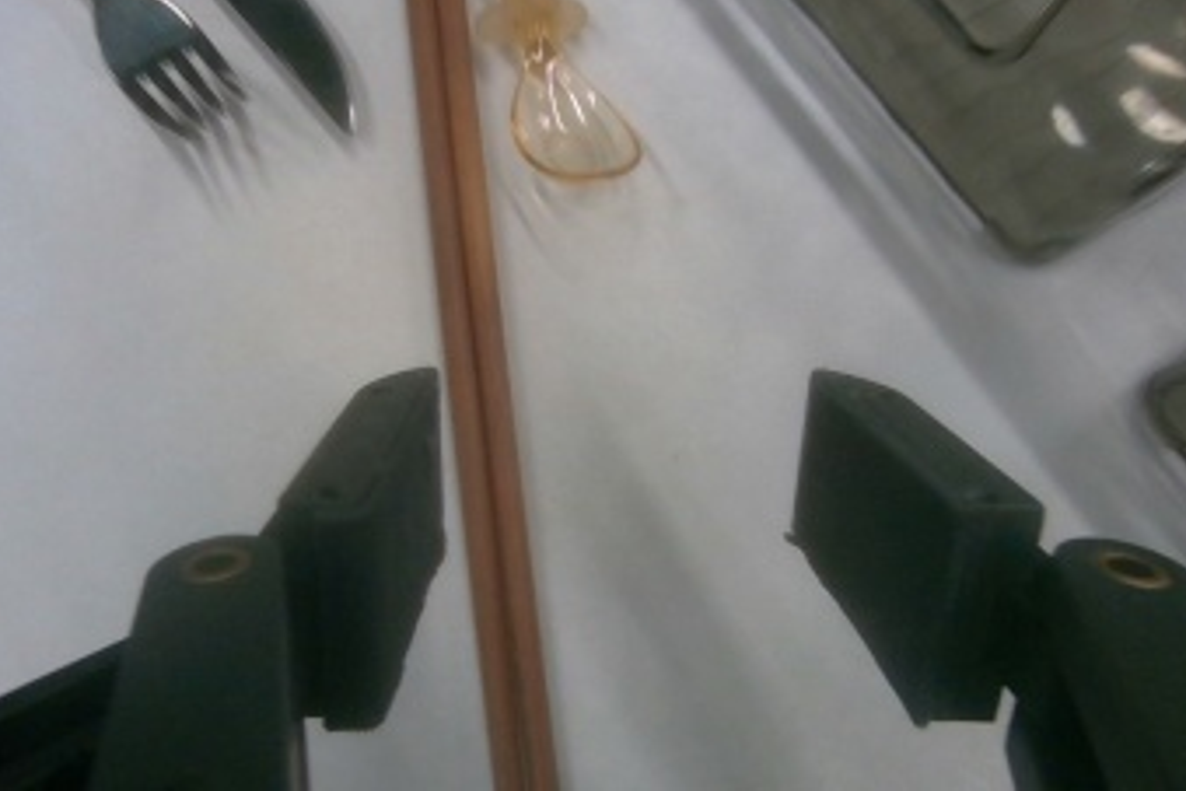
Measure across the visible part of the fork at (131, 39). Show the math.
Real size: about 2.3 cm
Edge pixels: (105, 62), (174, 4)
Apparent size = sqrt((174 - 105)^2 + (62 - 4)^2) = 90 px
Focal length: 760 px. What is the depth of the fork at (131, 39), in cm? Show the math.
Depth = focal length * real size / apparent size = 760 * 2.3 / 90 = 19.4 cm
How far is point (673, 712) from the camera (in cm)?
14.3
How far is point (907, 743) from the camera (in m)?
0.141
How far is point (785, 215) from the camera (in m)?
0.174
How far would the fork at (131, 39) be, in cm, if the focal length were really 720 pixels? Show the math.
Depth = focal length * real size / apparent size = 720 * 2.3 / 90 = 18.4 cm
